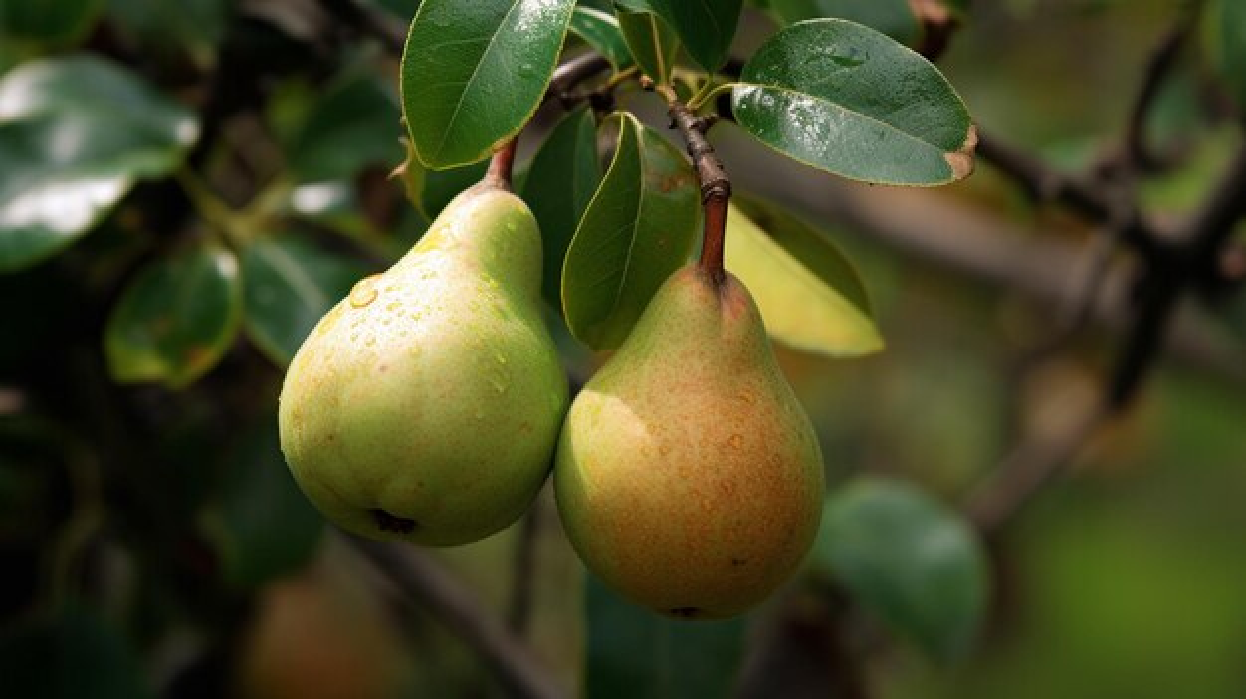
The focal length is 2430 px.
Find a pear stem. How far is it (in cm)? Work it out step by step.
Position in the image: (705, 178)
Endpoints: (673, 88), (725, 277)
Apparent size = sqrt((725 - 673)**2 + (277 - 88)**2) = 196 px
Actual size ~ 4.9 cm
Distance from the camera = focal length * actual size / apparent size = 2430 * 4.9 / 196 = 60.8 cm
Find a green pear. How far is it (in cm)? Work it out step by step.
Position in the image: (430, 383)
Endpoints: (367, 534), (514, 196)
Apparent size = sqrt((514 - 367)**2 + (534 - 196)**2) = 369 px
Actual size ~ 8.8 cm
Distance from the camera = focal length * actual size / apparent size = 2430 * 8.8 / 369 = 58.0 cm
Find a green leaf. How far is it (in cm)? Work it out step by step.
Position in the image: (854, 106)
Endpoints: (745, 66), (974, 146)
Apparent size = sqrt((974 - 745)**2 + (146 - 66)**2) = 243 px
Actual size ~ 6.1 cm
Distance from the camera = focal length * actual size / apparent size = 2430 * 6.1 / 243 = 61.0 cm
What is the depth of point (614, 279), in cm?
63.7
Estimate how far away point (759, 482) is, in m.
0.574
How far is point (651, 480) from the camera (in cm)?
57.2
